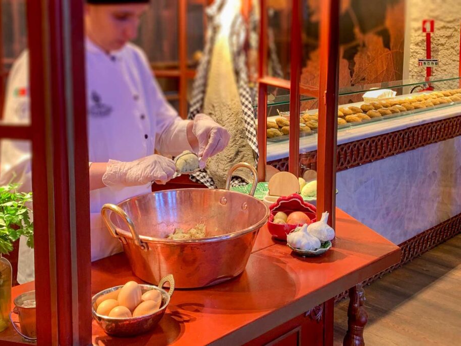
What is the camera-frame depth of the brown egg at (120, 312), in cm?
122.4
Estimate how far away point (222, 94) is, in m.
1.199
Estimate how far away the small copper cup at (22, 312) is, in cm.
121.2
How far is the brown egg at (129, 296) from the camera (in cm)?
126.4
